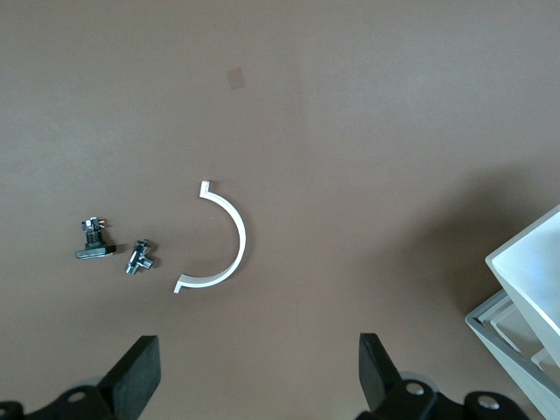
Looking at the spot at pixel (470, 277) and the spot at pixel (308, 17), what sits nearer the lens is the spot at pixel (308, 17).
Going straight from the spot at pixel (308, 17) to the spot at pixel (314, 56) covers 5.7 centimetres.
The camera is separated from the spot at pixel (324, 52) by 51.7 centimetres.
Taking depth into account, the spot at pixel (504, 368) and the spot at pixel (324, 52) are 62.5 centimetres apart.
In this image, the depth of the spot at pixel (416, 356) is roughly 61.3 centimetres.
